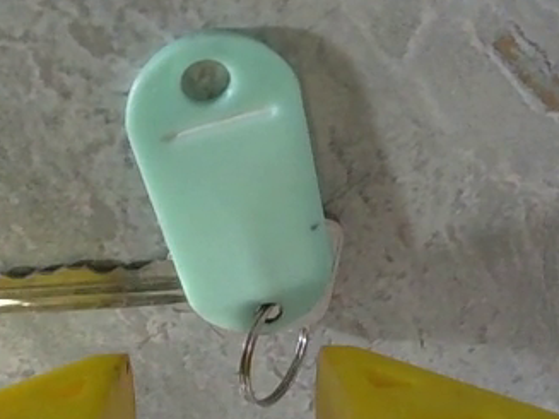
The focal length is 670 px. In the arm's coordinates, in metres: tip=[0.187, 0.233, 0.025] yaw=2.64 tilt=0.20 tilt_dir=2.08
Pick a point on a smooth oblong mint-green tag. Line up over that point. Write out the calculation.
Smooth oblong mint-green tag: at (214, 110)
Spot straight below the gripper: (215, 331)
Offset right in the picture ≈ 0.001 m
Offset up in the picture ≈ 0.038 m
Picture right, in the arm's axes = (cos(yaw), sin(yaw)) = (cos(2.64), sin(2.64)) = (-0.877, 0.481)
Picture up, in the arm's axes = (-sin(yaw), cos(yaw)) = (-0.481, -0.877)
Move = offset right · picture right + offset up · picture up = 0.001 · (-0.877, 0.481) + 0.038 · (-0.481, -0.877) = (-0.019, -0.033) m
Goal = tip + move = (0.187, 0.233) + (-0.019, -0.033) = (0.168, 0.200) m
Length of the move = √((-0.019)² + (-0.033)²) = 0.038 m
Lined up before the move (within 0.02 m)? 0.038 ≥ 0.02, so no
